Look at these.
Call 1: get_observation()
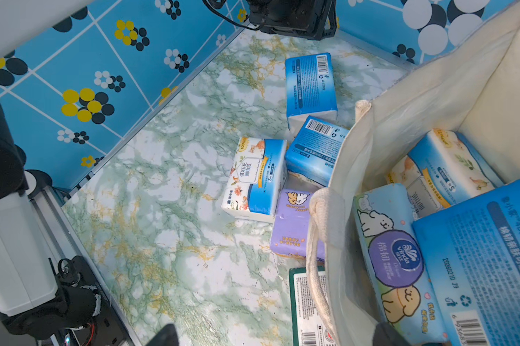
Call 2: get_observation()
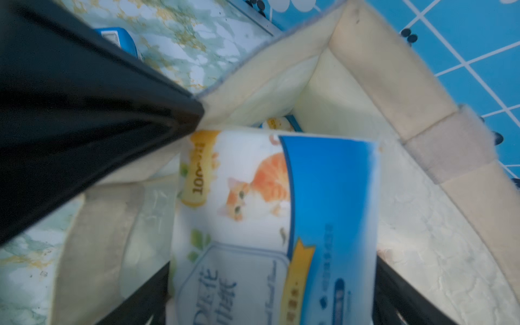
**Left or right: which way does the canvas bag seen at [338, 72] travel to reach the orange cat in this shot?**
left

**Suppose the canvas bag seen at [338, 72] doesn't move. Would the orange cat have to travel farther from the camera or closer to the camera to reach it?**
farther

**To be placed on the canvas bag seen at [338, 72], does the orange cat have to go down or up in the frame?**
up

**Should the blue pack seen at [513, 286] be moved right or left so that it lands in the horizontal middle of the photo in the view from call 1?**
left

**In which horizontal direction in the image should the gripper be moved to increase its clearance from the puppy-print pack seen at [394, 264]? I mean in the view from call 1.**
left

